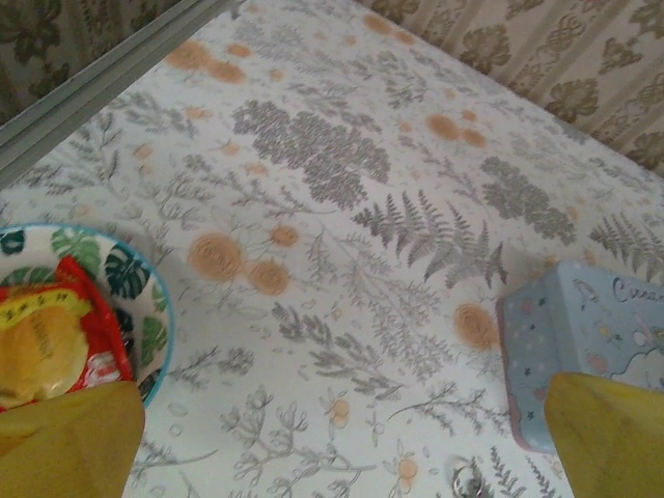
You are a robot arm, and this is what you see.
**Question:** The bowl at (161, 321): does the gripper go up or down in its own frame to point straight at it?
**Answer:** Down.

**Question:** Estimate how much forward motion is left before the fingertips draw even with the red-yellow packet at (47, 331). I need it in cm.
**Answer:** 8.9 cm.

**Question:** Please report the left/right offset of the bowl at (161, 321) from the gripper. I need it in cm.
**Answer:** Left: 9.3 cm.

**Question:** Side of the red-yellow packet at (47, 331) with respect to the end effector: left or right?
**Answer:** Left.

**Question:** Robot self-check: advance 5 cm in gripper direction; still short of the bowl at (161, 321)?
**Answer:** Yes.

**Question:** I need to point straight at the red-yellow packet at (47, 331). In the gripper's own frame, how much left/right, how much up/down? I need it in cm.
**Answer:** Left: 14.3 cm; down: 5.0 cm.

